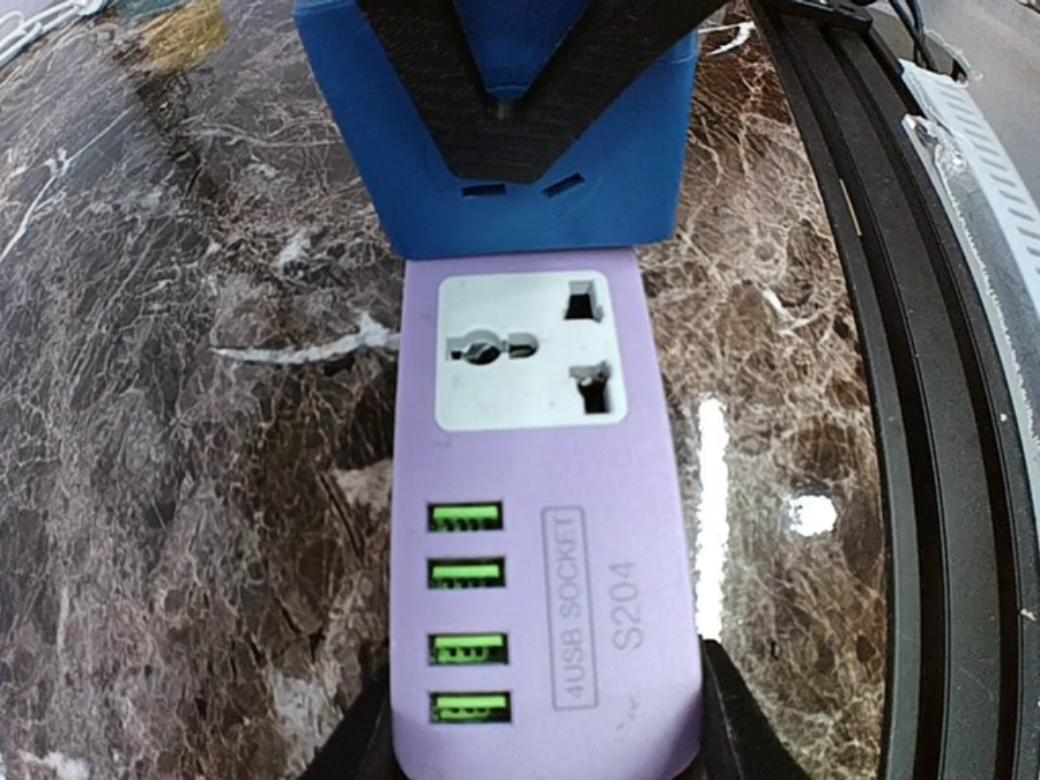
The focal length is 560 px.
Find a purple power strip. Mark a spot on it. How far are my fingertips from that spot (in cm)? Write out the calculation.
Where the fingertips would meet: pixel (520, 687), depth ≈ 9.2 cm
Purple power strip: pixel (593, 605), depth ≈ 8.1 cm
Forward = object depth - fingertip depth = 8.1 - 9.2 = -1.1 cm
Right of the fingertips ≈ 1.1 cm
Down from the fingertips ≈ -2.1 cm
Distance = sqrt(forward^2 + right^2 + down^2) = sqrt((-1.1)^2 + 1.1^2 + (-2.1)^2) = 2.6 cm
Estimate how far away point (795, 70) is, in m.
0.204
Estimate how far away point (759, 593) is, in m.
0.108
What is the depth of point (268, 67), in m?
0.215
